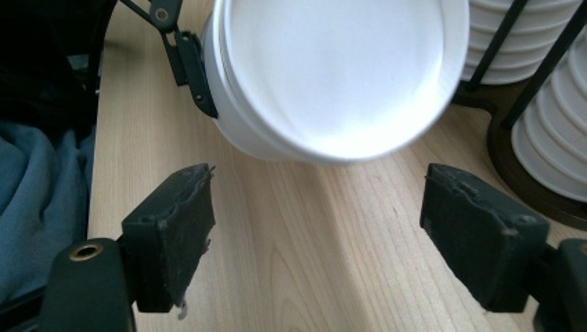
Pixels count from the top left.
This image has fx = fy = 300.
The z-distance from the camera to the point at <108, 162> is 24.2 centimeters.
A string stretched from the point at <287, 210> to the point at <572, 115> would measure 15.9 centimeters.
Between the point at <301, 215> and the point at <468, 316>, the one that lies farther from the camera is the point at <301, 215>.
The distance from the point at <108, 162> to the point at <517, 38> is 30.0 centimeters.
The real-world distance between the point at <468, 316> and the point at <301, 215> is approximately 10.7 centimeters.
